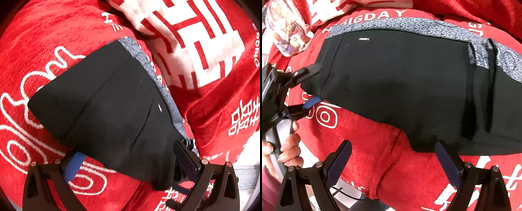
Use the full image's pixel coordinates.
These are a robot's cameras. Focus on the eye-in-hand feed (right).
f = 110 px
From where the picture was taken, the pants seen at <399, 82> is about 15.5 cm away.
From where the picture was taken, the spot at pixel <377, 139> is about 18.9 cm away.
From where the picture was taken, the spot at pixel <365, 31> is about 17.9 cm away.
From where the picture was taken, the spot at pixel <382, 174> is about 18.3 cm away.
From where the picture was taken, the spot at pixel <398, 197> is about 16.5 cm away.
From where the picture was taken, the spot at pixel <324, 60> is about 20.3 cm away.
